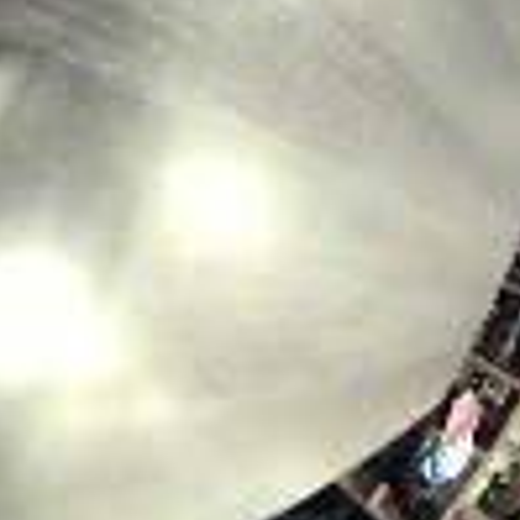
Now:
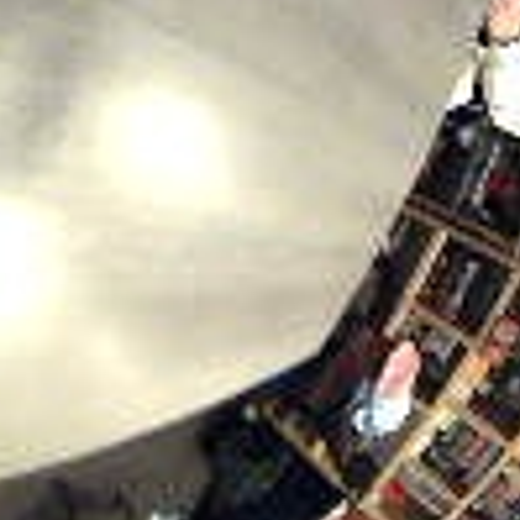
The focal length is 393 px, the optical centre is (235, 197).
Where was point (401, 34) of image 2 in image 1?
[517, 165]
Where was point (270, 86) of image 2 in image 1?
[458, 226]
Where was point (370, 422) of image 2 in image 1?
[435, 470]
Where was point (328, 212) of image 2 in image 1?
[467, 298]
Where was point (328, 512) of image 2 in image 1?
out of view
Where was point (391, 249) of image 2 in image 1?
hidden
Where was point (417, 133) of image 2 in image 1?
[517, 229]
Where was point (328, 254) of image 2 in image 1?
[461, 328]
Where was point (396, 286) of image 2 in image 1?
hidden
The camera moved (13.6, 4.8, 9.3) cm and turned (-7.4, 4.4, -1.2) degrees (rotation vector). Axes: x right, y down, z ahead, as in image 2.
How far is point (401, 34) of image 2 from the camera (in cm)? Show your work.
Same point in image 1: (517, 165)
Lens distortion: too large to triangulate
Estimated depth ~ 26.4 cm
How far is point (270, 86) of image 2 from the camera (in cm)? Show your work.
Same point in image 1: (458, 226)
Lens distortion: too large to triangulate
Estimated depth ~ 20.9 cm
